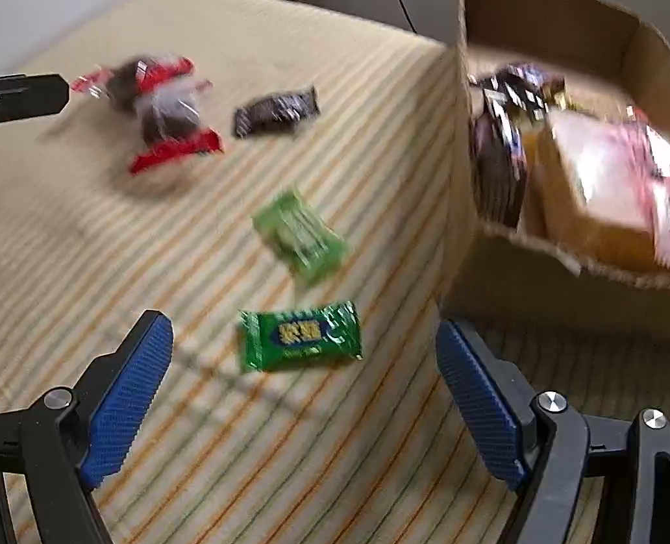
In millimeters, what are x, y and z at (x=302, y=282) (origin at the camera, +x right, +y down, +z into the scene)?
(-14, 4, 171)

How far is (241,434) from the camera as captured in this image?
13.7 cm

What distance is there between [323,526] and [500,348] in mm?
97

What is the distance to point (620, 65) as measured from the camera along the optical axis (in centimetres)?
24.4

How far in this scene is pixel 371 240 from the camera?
18.2 centimetres

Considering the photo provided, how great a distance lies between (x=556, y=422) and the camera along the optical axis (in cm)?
7.0

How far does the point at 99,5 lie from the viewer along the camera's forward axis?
32.5 centimetres

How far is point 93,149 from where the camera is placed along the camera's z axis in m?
0.210

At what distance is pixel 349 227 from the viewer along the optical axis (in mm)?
185

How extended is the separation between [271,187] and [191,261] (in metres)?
0.055

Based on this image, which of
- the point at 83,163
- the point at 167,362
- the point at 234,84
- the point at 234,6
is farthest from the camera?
the point at 234,6

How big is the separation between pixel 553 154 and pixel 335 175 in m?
0.109

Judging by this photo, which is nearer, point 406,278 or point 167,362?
point 167,362

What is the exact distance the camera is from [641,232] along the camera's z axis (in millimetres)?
131

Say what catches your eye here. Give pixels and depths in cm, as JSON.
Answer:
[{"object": "green packet", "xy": [298, 337], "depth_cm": 15.3}]

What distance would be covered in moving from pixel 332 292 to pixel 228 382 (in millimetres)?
57

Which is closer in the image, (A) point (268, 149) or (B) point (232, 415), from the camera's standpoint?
(B) point (232, 415)

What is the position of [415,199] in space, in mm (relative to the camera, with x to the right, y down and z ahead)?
(40, -35, 193)
